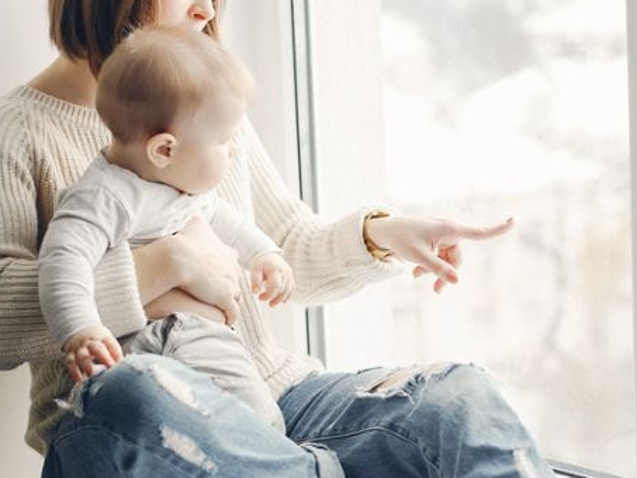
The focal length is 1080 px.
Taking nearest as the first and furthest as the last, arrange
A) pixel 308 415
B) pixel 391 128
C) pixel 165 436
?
1. pixel 165 436
2. pixel 308 415
3. pixel 391 128

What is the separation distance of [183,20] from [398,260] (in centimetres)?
40

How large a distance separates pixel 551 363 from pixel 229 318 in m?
0.45

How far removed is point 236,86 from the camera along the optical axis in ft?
3.82

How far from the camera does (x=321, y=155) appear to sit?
1713 mm

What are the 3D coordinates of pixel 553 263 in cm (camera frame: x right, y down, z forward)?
(30, 3, 140)

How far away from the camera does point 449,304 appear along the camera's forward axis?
5.23 ft

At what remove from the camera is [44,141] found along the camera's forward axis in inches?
50.8

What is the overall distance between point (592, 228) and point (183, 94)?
537 millimetres

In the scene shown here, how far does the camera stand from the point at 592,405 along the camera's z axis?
1.37 metres

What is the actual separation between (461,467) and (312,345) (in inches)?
28.4

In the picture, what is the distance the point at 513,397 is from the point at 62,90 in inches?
28.6

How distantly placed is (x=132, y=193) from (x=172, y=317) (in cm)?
15

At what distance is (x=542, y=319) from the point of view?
4.70ft

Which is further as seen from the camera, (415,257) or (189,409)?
(415,257)

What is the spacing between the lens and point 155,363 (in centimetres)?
106

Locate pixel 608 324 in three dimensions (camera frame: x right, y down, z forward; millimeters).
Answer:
(354, 104, 1333)

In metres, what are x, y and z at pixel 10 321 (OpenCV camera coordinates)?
(-0.33, 0.09, 1.16)

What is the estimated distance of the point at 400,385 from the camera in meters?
1.17

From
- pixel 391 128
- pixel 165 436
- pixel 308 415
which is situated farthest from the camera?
pixel 391 128

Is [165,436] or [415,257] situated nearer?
[165,436]

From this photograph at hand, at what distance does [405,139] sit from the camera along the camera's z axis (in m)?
1.63

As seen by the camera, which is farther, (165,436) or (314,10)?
(314,10)
